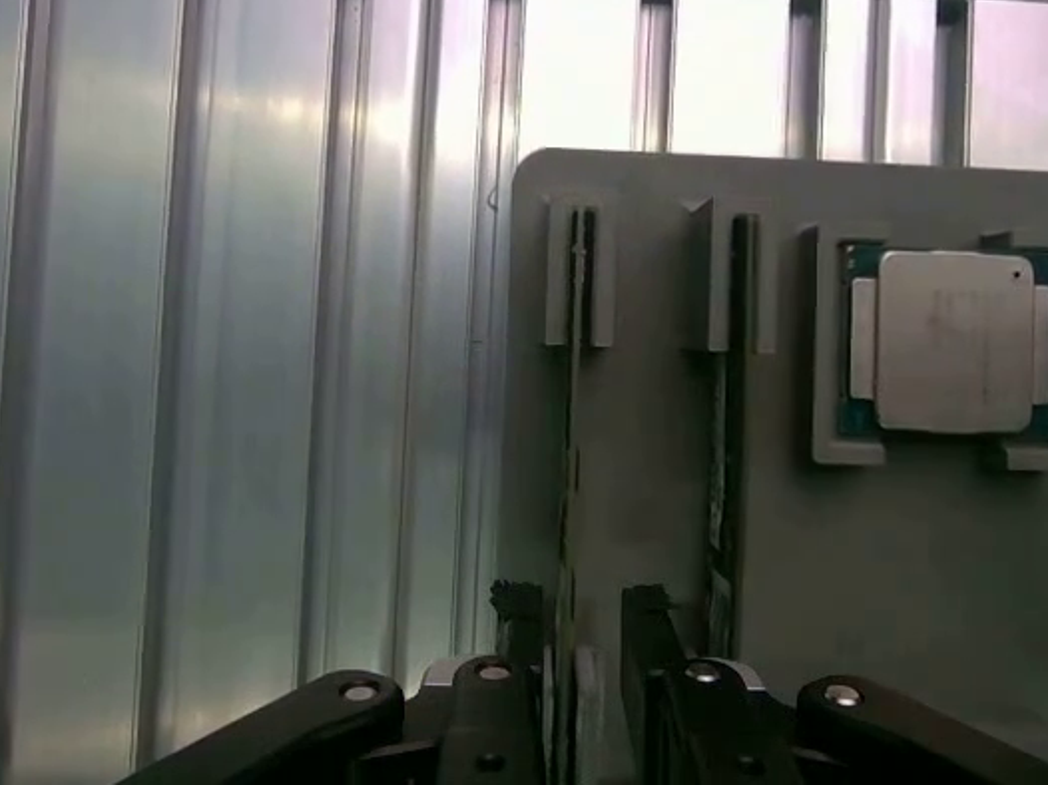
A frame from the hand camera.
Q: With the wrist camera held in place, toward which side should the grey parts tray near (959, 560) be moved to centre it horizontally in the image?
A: left
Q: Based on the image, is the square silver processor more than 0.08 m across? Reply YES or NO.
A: NO
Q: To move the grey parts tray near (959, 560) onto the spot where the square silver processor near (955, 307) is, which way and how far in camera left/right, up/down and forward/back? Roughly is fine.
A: left by 0.01 m, up by 0.06 m, back by 0.01 m
